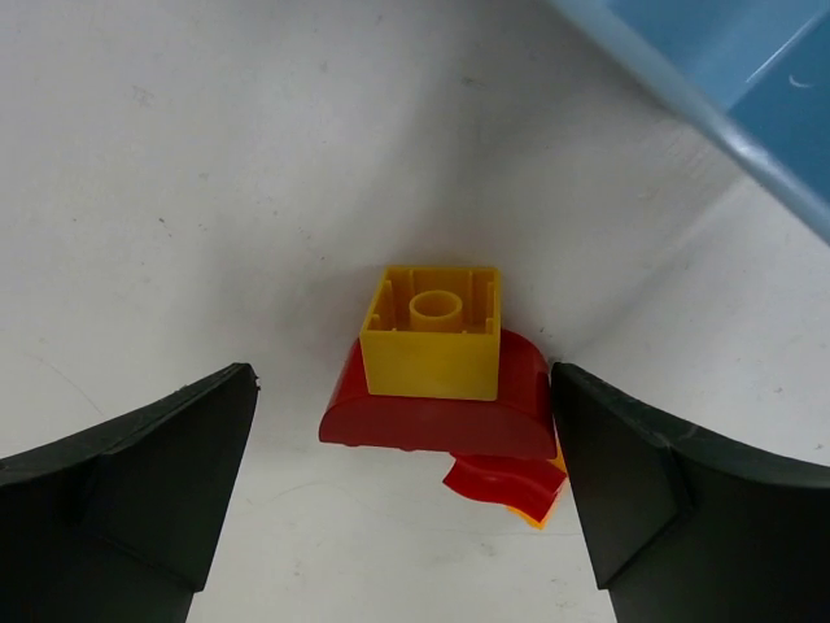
As for the yellow lego at column 431, row 331 and the red curved lego at column 525, row 486, the farther away is the red curved lego.
In reality, the yellow lego at column 431, row 331 is 31 mm wide.
